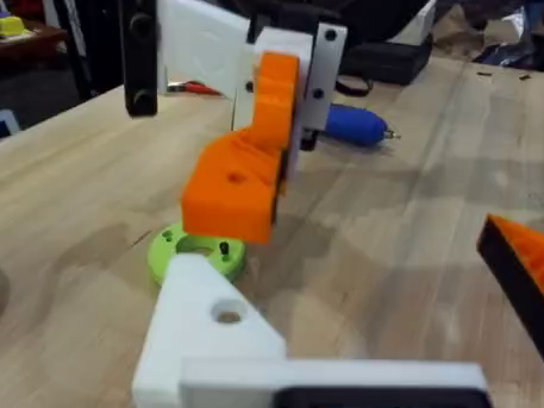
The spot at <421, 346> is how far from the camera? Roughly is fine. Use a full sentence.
The spot at <421, 346> has a depth from the camera of 33 centimetres.
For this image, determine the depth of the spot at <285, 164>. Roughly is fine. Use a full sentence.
The estimated depth of the spot at <285, 164> from the camera is 26 centimetres.
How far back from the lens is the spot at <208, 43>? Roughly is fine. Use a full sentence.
Measured from the camera, the spot at <208, 43> is 32 centimetres away.
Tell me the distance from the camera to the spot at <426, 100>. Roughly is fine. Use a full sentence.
The z-distance from the camera to the spot at <426, 100> is 72 centimetres.
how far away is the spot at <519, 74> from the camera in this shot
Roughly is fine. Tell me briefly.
The spot at <519, 74> sits 81 centimetres from the camera.
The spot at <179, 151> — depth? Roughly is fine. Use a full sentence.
By my estimate, the spot at <179, 151> is 59 centimetres from the camera.
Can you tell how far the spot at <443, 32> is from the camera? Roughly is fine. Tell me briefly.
The depth at the spot at <443, 32> is 142 centimetres.
